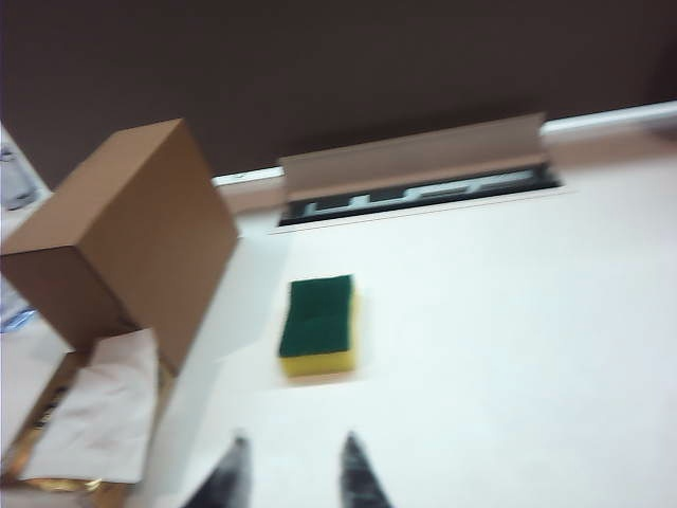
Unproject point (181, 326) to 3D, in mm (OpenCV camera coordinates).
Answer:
(-169, 77, 498)

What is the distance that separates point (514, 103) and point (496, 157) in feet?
0.247

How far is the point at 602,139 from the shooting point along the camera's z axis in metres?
0.661

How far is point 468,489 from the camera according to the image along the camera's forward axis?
1.115 ft

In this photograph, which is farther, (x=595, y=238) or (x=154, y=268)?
(x=595, y=238)

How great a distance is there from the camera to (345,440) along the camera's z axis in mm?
390

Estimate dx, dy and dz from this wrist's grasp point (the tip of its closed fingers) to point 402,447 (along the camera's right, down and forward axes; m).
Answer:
(0.054, 0.114, 0.279)

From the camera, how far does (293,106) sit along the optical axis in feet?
2.243

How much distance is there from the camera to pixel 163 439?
430 mm

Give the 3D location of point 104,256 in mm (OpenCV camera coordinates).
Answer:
(-202, 4, 405)

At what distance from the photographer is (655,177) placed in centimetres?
57.0

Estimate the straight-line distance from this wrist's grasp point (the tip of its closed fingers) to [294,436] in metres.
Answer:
0.331

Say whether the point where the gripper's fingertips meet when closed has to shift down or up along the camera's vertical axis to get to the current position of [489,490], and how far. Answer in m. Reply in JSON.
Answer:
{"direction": "down", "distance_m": 0.128}

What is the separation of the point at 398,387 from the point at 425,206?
279mm

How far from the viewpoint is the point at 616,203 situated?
0.548 meters

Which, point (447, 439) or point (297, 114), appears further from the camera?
point (297, 114)

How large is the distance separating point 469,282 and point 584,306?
108 millimetres

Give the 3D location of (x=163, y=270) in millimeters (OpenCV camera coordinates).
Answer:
(-181, 18, 480)

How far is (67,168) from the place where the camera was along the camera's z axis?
0.779 metres

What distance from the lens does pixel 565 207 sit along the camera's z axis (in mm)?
562

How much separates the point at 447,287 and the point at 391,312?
6.5cm

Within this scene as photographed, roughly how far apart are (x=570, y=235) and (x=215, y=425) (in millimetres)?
409

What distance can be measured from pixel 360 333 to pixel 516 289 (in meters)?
0.161

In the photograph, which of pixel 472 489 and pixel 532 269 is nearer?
pixel 472 489

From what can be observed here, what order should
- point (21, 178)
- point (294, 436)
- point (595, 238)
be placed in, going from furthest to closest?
point (21, 178) → point (595, 238) → point (294, 436)

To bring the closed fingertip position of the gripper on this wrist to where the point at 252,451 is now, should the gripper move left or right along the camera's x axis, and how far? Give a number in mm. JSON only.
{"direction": "left", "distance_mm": 68}

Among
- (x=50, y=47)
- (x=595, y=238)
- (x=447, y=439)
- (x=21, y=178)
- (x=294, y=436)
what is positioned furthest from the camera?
(x=21, y=178)
